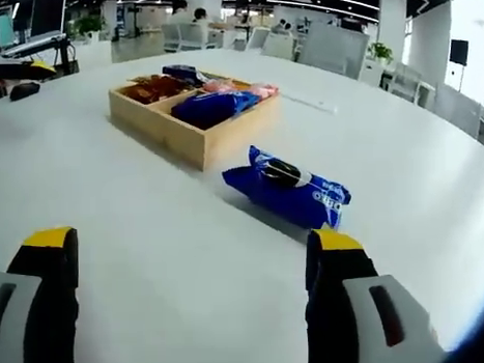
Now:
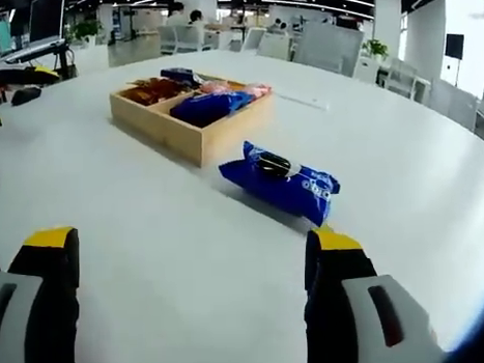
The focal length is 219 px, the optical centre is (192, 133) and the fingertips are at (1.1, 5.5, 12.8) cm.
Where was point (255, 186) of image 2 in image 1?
[261, 195]
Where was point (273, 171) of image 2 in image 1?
[281, 180]
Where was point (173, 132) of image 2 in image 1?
[174, 132]
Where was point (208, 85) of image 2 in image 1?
[212, 84]
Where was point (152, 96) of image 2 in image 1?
[153, 94]
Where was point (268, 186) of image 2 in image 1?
[276, 195]
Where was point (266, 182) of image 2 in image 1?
[274, 191]
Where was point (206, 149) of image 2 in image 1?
[209, 152]
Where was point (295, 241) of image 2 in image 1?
[300, 253]
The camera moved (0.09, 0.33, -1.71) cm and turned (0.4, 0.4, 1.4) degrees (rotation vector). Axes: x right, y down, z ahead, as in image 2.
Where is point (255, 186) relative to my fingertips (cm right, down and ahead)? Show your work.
Match in image 1: (261, 195)
Lens distortion: small
With the camera's turn undone = (261, 195) rotated by (-0.4, -0.4, -1.4) degrees = (261, 195)
Disparity in y = 195 − 186 = 9 px, too small to triangulate
Depth ≈ 18.9 cm
Right of the camera ≈ 5.7 cm
Down from the camera ≈ 4.8 cm
Offset = (right, down, depth) − fingertips = (5.7, 4.8, 18.9) − (1.1, 5.5, 12.8) = (4.6, -0.7, 6.1) cm
If I closed now, would that point be between the fingertips? no
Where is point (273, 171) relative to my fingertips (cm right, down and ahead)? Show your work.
Match in image 1: (281, 180)
Lens distortion: small
With the camera's turn undone = (281, 180) rotated by (-0.4, -0.4, -1.4) degrees = (280, 179)
Disparity in y = 179 − 171 = 8 px, too small to triangulate
Depth ≈ 18.0 cm
Right of the camera ≈ 7.0 cm
Down from the camera ≈ 3.3 cm
Offset = (right, down, depth) − fingertips = (7.0, 3.3, 18.0) − (1.1, 5.5, 12.8) = (5.9, -2.2, 5.2) cm
If I closed now, would that point be between the fingertips? no
